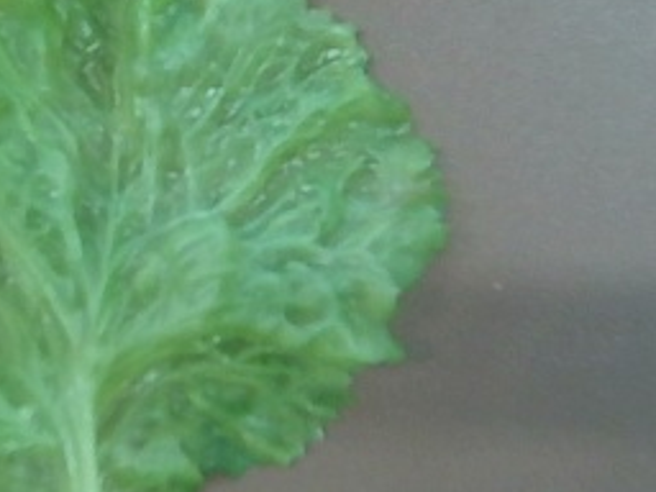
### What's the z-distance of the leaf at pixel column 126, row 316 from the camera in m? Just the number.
0.181

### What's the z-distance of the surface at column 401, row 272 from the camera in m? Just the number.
0.197

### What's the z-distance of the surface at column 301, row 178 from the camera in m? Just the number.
0.194

